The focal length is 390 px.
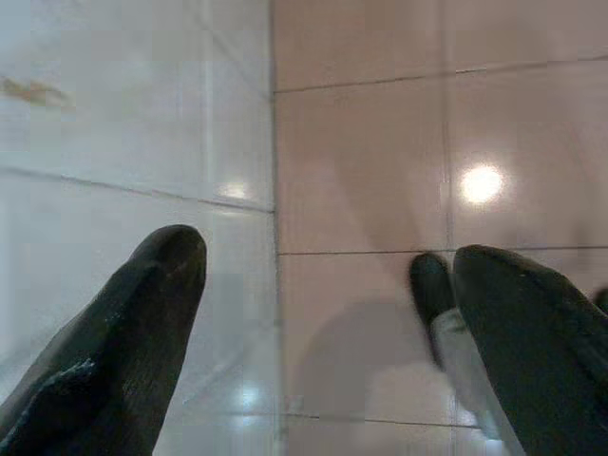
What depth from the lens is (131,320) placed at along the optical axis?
64 millimetres

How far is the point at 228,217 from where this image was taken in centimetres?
53.0

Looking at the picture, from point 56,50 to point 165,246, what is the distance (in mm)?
247

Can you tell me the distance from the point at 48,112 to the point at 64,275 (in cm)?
10.4

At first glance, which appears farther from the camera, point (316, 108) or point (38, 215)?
point (316, 108)

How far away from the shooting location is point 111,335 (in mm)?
60

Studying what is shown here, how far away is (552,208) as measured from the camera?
0.620m

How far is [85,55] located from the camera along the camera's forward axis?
28.0cm

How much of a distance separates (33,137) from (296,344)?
542 mm

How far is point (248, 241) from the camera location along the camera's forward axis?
0.597 m

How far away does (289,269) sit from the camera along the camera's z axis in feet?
2.281

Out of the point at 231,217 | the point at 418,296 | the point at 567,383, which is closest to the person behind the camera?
the point at 567,383

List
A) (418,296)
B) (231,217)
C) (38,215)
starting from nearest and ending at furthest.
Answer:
1. (38,215)
2. (231,217)
3. (418,296)

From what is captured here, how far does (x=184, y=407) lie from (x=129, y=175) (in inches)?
9.51

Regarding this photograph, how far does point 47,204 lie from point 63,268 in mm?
42

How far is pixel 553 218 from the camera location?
620mm

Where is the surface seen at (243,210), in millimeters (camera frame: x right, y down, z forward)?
(-94, -25, 580)

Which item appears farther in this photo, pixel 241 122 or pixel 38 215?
pixel 241 122

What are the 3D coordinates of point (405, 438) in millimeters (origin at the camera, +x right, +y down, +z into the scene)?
(165, 355, 651)

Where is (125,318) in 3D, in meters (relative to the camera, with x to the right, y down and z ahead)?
(-0.030, 0.015, 0.063)

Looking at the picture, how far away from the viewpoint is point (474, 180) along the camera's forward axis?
642 millimetres

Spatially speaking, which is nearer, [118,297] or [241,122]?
[118,297]

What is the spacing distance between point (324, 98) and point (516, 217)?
1.245 feet
